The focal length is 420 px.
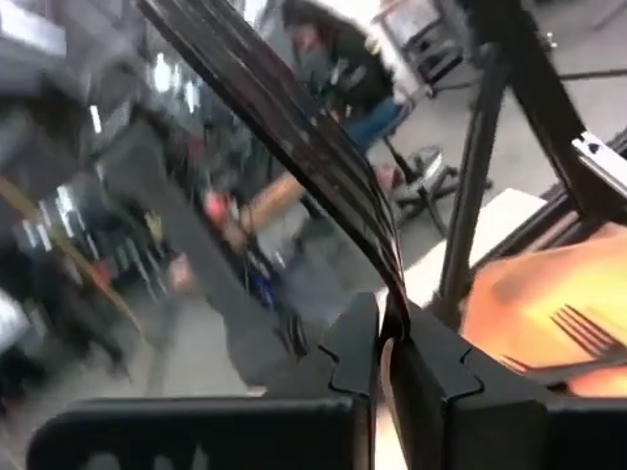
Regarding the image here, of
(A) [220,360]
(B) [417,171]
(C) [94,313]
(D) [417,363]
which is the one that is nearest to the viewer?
(D) [417,363]

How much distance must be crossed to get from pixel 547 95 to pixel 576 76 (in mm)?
2774

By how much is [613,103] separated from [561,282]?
230.2 cm

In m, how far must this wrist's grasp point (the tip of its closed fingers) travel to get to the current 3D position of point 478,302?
0.33

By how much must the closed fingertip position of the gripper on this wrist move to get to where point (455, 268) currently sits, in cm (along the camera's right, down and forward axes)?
(12.9, 1.4, 32.0)

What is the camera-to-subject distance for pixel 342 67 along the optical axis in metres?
1.96

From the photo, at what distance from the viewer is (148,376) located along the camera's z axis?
340.4 centimetres

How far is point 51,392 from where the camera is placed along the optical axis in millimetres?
4197

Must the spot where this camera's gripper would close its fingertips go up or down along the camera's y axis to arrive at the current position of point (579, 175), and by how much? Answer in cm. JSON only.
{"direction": "up", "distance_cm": 8.2}

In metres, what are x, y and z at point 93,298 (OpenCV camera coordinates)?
(-2.000, 0.579, 3.977)

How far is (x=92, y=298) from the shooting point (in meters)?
3.98

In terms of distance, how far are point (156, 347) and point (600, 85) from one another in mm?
3866

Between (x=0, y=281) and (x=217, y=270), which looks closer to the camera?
(x=217, y=270)

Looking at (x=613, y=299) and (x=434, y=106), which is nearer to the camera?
(x=613, y=299)

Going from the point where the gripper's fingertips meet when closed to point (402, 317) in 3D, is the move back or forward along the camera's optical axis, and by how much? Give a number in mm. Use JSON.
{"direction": "back", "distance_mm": 23}

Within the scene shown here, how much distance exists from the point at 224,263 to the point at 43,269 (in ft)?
13.78

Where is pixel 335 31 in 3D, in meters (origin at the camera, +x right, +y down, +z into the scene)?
(0.113, -1.040, 2.164)

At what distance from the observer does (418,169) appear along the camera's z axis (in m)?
2.56

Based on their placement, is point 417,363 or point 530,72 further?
point 530,72

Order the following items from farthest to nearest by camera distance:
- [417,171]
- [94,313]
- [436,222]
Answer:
[94,313], [417,171], [436,222]

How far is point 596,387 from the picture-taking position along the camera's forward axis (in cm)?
31.6

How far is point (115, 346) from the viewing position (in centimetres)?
414.3

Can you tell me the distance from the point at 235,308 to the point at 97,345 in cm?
429.1

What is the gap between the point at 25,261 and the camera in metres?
3.90

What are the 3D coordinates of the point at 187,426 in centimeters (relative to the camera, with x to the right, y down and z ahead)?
(-1.1, 1.6, 3.6)

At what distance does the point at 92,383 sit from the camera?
4.15 metres

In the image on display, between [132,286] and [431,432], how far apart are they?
4261 mm
